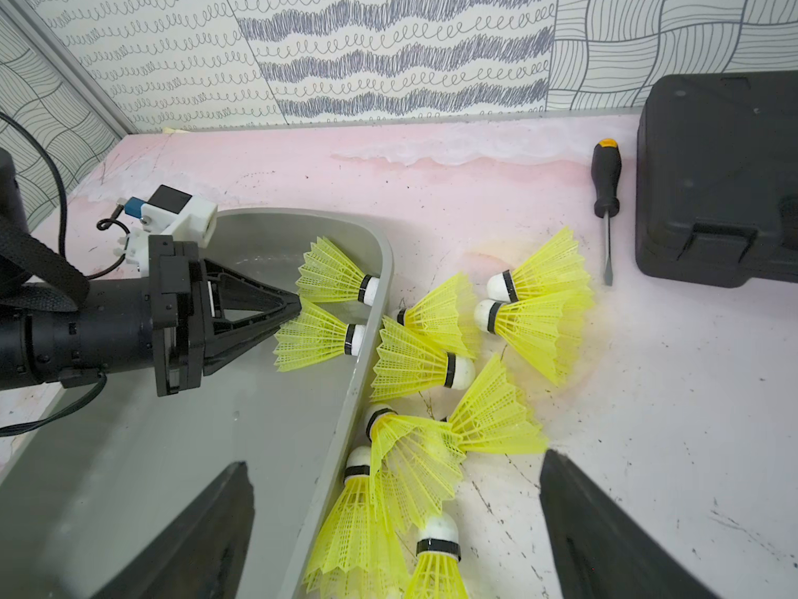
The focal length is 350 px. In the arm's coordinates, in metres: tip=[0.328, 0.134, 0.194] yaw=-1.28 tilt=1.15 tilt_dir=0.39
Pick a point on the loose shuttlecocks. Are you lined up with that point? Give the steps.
Loose shuttlecocks: at (439, 362)
Spot straight below the gripper: (449, 535)
Offset right in the picture: about 0.003 m
Offset up in the picture: about 0.100 m
Picture right, in the arm's axes = (cos(yaw), sin(yaw)) = (cos(-1.28), sin(-1.28)) = (0.287, -0.958)
Picture up, in the arm's axes = (-sin(yaw), cos(yaw)) = (0.958, 0.287)
Move = offset right * picture right + offset up * picture up = 0.003 * (0.287, -0.958) + 0.100 * (0.958, 0.287) = (0.097, 0.026) m
Goal = tip + move = (0.328, 0.134) + (0.097, 0.026) = (0.425, 0.160) m
Length of the move = sqrt(0.097^2 + 0.026^2) = 0.100 m
Lined up (within 0.02 m)? 0.100 >= 0.02, so no
